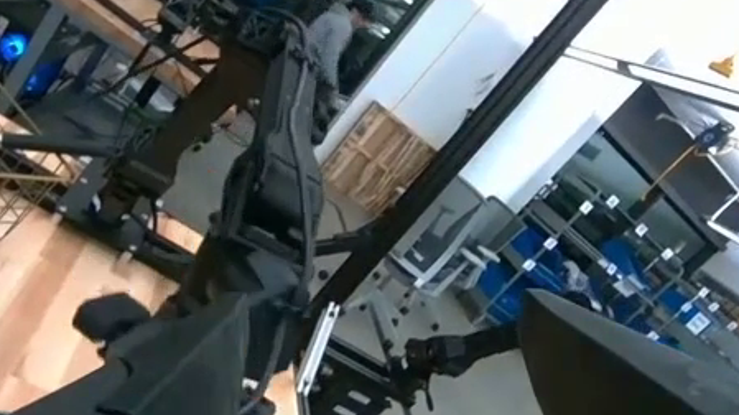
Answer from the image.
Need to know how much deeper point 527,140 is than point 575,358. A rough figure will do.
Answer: Roughly 419 centimetres.
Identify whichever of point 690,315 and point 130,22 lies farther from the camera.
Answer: Point 690,315.
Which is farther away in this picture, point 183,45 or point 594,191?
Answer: Point 594,191.
